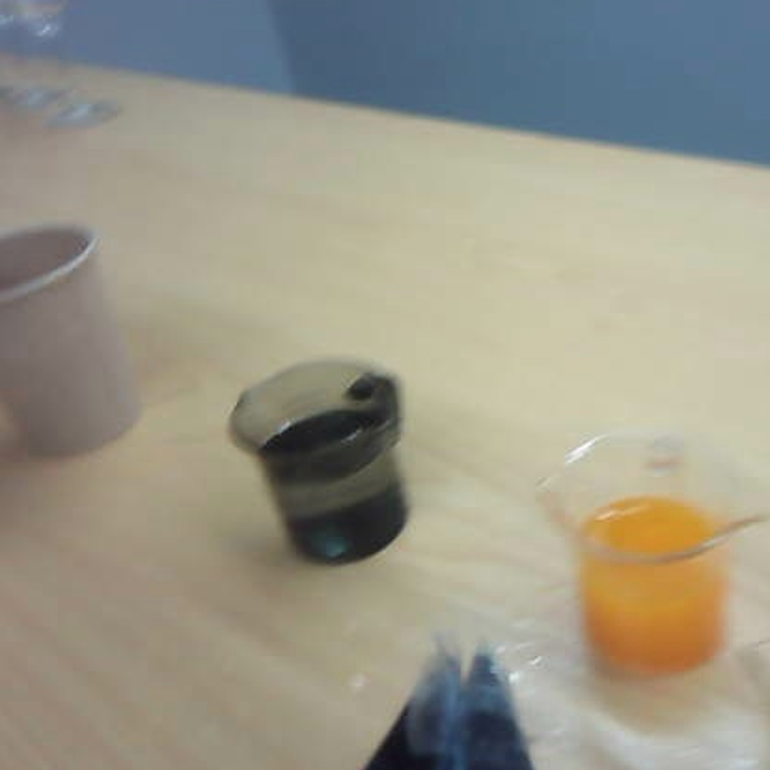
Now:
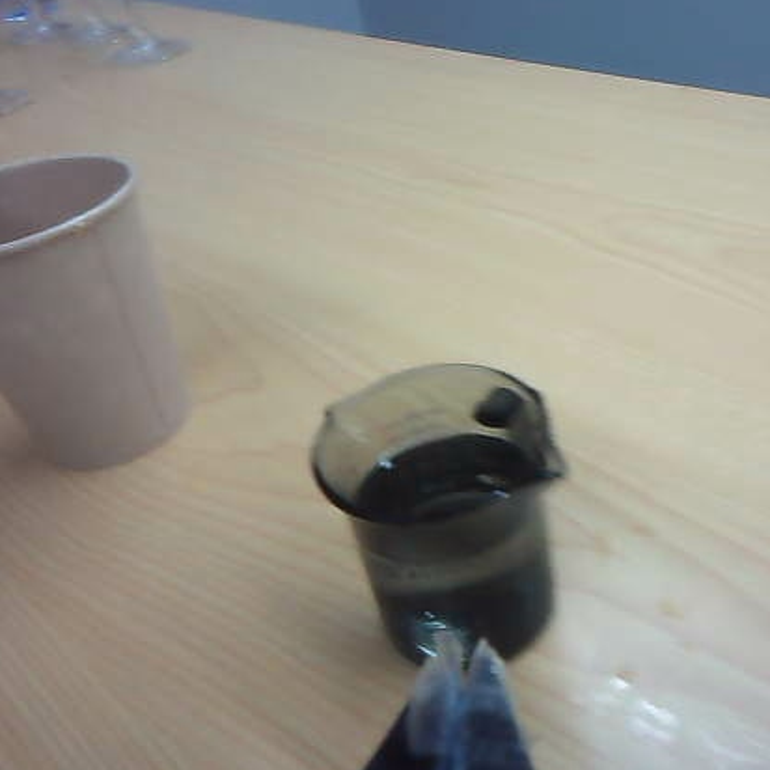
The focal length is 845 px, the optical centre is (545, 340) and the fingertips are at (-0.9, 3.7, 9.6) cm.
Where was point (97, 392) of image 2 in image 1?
[72, 397]
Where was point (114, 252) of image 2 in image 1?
[83, 295]
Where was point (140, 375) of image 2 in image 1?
[104, 384]
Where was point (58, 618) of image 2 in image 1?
[55, 550]
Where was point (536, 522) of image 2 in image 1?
[389, 462]
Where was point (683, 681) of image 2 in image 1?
[484, 554]
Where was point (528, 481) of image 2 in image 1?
[373, 424]
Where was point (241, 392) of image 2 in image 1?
[181, 395]
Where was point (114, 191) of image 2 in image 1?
[82, 249]
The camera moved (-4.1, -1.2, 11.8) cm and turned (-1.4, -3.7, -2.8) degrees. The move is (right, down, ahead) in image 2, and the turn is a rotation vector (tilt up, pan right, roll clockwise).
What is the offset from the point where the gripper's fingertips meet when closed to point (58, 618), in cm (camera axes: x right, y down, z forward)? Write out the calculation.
In image 1: (55, 550)
Lens distortion: small
Without the rotation = (55, 550) rotated by (1.4, 3.7, 2.8) degrees = (119, 500)
Shift in y = 500 - 618 = -118 px
Pixels from centre = 500 - 340 = 160 px
Depth = (focal length * move down - pixels from centre * move ahead) / shift = (845 * (-1.2) - 160 * 11.8) / (-118) = (-1014 - 1888) / (-118) = -2902 / (-118) = 24.6 cm
Right of the camera = (x - centre x) * depth / focal length = (58 - 545) * 24.6 / 845 = -14.2 cm
Down from the camera = (y - centre y) * depth / focal length = (618 - 340) * 24.6 / 845 = 8.1 cm
Offset = (right, down, depth) - fingertips = (-14.2, 8.1, 24.6) - (-0.9, 3.7, 9.6) = (-13.3, 4.4, 15.0) cm
Would closing now pinch that exact spot? no
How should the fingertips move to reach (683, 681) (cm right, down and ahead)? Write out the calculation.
In image 1: (484, 554)
Lens distortion: small
Without the rotation = (484, 554) rotated by (1.4, 3.7, 2.8) degrees = (529, 530)
Shift in x = 529 - 683 = -154 px
Pixels from centre = 529 - 545 = -16 px
Depth = (focal length * move right - pixels from centre * move ahead) / shift = (845 * (-4.1) - (-16) * 11.8) / (-154) = (-3464.5 - (-188.8)) / (-154) = -3275.7 / (-154) = 21.3 cm
Right of the camera = (x - centre x) * depth / focal length = (683 - 545) * 21.3 / 845 = 3.5 cm
Down from the camera = (y - centre y) * depth / focal length = (681 - 340) * 21.3 / 845 = 8.6 cm
Offset = (right, down, depth) - fingertips = (3.5, 8.6, 21.3) - (-0.9, 3.7, 9.6) = (4.4, 4.9, 11.7) cm
Would closing now pinch that exact spot? no
